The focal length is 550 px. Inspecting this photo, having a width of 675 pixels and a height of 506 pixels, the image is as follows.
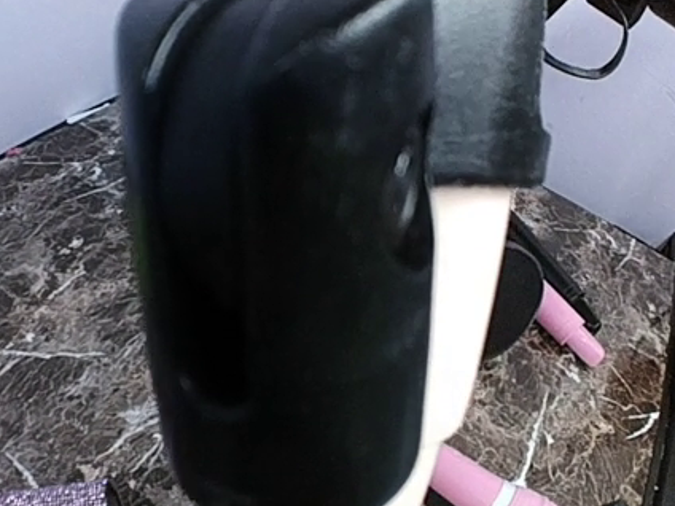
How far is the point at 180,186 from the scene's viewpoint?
5.0 cm

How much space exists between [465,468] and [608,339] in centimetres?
25.5

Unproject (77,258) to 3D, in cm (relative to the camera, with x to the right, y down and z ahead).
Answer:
(-22.6, 0.5, 43.9)

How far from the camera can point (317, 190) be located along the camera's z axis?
0.05 metres

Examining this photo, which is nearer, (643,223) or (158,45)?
(158,45)

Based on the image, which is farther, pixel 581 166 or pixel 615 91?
pixel 581 166

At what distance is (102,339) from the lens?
1.271 ft

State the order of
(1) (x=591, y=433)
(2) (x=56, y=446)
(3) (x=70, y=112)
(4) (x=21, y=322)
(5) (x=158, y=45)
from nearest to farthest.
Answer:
(5) (x=158, y=45), (2) (x=56, y=446), (4) (x=21, y=322), (1) (x=591, y=433), (3) (x=70, y=112)

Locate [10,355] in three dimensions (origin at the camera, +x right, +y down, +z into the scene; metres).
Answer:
(-0.245, 0.079, 0.355)

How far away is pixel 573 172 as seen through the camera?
719 mm

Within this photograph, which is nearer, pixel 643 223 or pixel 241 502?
pixel 241 502

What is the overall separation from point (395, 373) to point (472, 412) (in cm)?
37.7

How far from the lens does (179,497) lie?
0.32 metres

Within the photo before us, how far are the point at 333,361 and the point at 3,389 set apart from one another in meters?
0.38

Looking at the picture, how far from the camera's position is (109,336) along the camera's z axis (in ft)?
1.28

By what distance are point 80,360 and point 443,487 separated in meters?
0.27

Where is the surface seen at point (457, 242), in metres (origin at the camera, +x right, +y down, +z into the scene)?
(0.015, -0.001, 0.067)

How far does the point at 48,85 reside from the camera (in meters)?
0.56

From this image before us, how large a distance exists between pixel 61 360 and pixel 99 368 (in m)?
0.03

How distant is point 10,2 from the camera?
1.490 ft

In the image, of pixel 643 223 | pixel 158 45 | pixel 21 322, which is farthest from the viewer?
pixel 643 223

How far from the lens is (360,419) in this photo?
61 millimetres

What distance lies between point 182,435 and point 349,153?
3.9 centimetres
